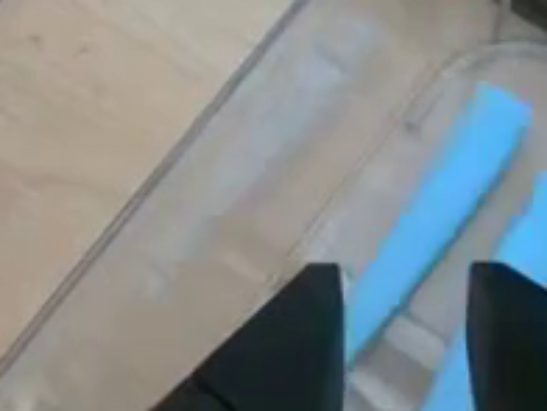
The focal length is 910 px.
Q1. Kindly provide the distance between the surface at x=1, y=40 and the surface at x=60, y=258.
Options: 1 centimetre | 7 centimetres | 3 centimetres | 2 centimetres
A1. 7 centimetres

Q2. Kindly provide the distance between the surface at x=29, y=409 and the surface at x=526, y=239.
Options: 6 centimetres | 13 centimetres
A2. 13 centimetres

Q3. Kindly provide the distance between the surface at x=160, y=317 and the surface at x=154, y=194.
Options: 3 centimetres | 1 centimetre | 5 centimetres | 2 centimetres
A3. 3 centimetres

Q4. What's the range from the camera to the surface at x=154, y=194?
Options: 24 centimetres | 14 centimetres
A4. 24 centimetres

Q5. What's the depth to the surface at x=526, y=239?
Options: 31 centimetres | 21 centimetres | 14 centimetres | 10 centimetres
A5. 21 centimetres

